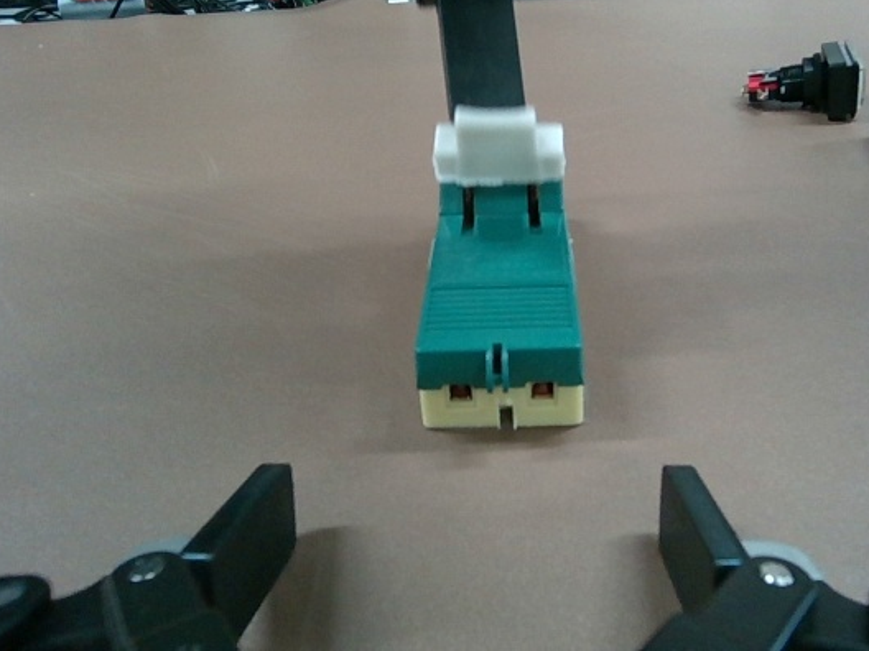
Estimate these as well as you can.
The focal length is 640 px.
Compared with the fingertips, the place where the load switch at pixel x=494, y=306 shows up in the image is higher.
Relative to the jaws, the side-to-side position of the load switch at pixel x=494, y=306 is 0.4 centimeters to the right.
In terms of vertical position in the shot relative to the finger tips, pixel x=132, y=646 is further down.
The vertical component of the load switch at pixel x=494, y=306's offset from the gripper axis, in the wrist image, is 4.9 centimeters up.
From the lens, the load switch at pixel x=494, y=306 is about 17.6 centimeters away.
